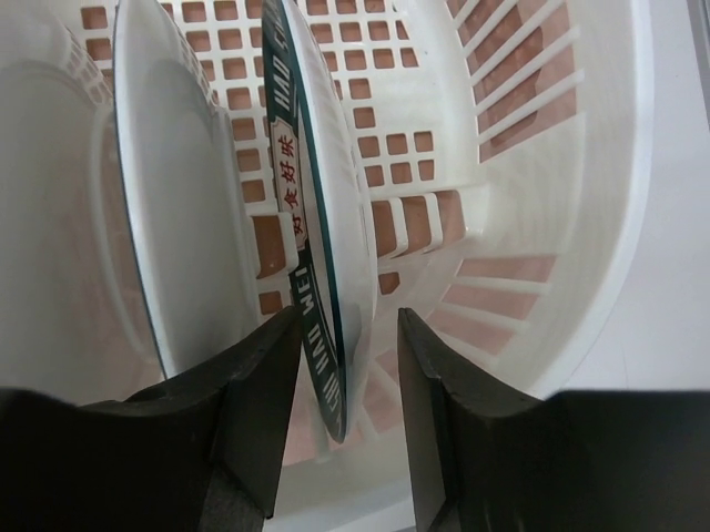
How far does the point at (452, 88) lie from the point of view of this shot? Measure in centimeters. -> around 32.6 centimeters
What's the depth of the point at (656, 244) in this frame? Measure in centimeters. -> around 37.4 centimeters
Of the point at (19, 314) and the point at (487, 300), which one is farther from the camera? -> the point at (487, 300)
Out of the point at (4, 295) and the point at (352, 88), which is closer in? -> the point at (4, 295)
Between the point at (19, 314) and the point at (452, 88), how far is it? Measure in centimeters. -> around 30.1 centimeters
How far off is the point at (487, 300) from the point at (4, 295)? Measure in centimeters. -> around 21.5 centimeters
